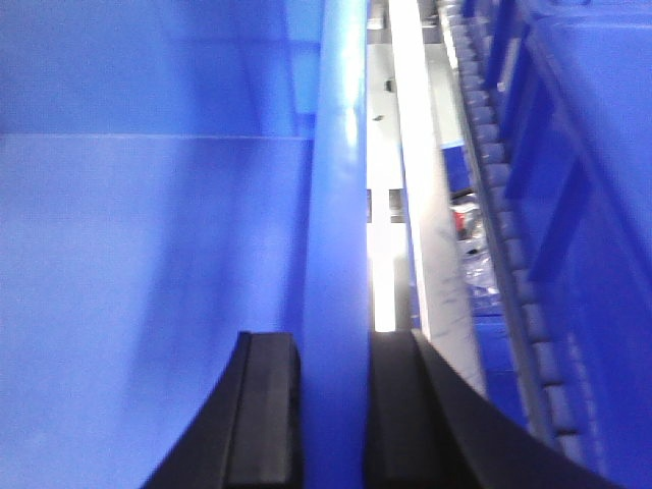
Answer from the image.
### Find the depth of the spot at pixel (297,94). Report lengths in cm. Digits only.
31.1

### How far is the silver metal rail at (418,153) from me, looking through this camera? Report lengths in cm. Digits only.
46.4

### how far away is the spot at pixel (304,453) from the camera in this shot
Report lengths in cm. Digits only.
8.9

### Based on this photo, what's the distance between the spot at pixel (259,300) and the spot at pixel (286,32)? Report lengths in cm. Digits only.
14.7

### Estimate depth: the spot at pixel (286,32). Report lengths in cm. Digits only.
26.9

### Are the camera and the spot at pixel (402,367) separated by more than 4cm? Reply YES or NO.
YES

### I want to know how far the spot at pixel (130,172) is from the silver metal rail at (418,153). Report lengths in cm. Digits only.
25.3

